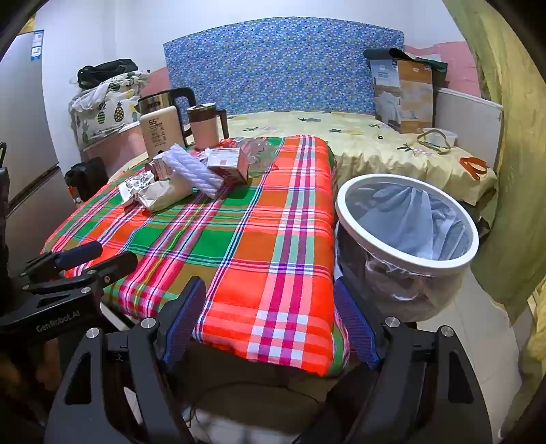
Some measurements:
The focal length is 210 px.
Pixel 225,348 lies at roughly 144 mm from the camera.
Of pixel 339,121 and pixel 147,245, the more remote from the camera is pixel 339,121.
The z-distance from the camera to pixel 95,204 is 378 mm.
